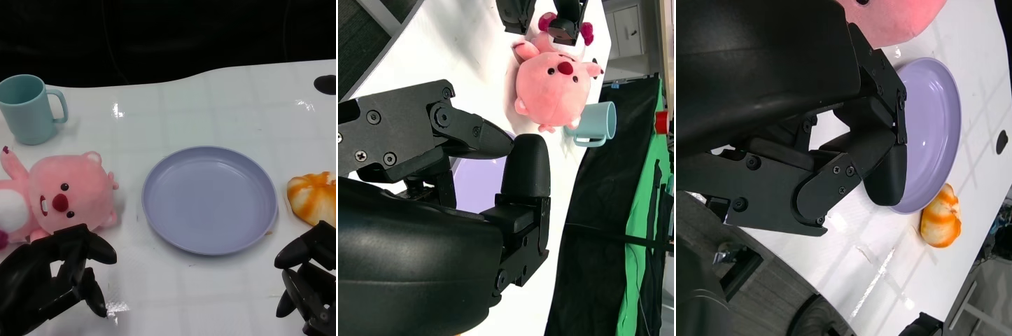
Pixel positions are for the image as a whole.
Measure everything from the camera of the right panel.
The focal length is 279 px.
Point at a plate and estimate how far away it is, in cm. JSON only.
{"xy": [936, 134], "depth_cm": 42.4}
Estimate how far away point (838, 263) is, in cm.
33.9
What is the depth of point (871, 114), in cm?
12.3
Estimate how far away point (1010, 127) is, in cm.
68.3
